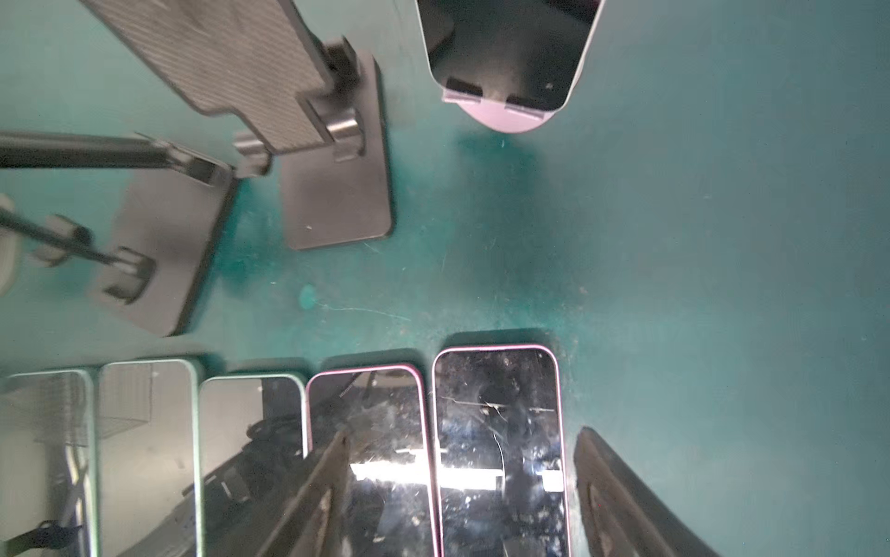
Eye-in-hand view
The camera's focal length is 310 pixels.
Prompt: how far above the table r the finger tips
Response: Approx. 93 millimetres

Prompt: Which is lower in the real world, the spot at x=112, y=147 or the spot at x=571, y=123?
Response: The spot at x=571, y=123

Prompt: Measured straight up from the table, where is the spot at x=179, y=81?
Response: Approx. 79 millimetres

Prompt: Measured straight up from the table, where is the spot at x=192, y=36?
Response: Approx. 92 millimetres

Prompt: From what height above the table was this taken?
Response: Approx. 190 millimetres

